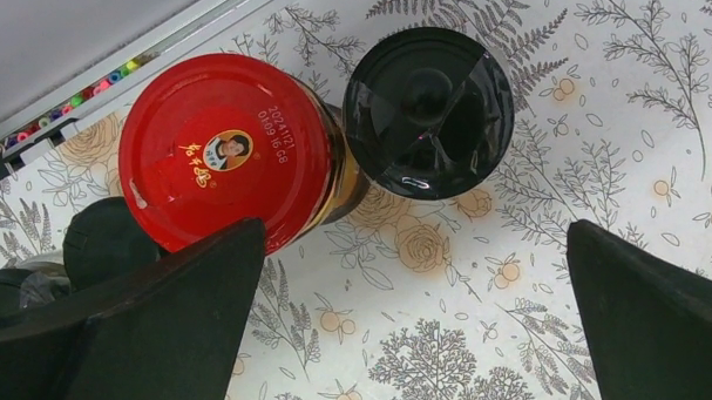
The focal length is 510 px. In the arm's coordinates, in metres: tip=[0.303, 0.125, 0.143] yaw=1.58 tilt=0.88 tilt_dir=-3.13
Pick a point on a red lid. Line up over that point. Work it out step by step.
Red lid: pixel (223, 149)
Where the gripper would land: (422, 200)
Offset right in the image ≈ -0.058 m
Offset up in the image ≈ 0.024 m
Image right, in the arm's axes = (cos(yaw), sin(yaw)) = (cos(1.58), sin(1.58)) = (-0.009, 1.000)
Image up, in the arm's axes = (-sin(yaw), cos(yaw)) = (-1.000, -0.009)
Move = offset right * image right + offset up * image up = -0.058 * (-0.009, 1.000) + 0.024 * (-1.000, -0.009) = (-0.023, -0.058) m
Goal = tip + move = (0.303, 0.125) + (-0.023, -0.058) = (0.280, 0.067) m
Distance to move = sqrt((-0.023)^2 + (-0.058)^2) = 0.062 m
Lined up before the move (within 0.02 m)? 0.062 >= 0.02, so no
